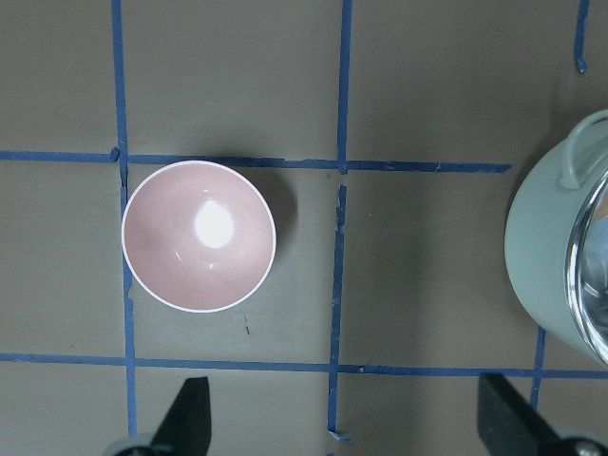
Can I get the width of the bowl? Use cm. No need to be exact. Leave out the unit. 15
Tell me the distance from the viewpoint to the bowl. Use cm. No need to be exact. Leave out the unit. 49
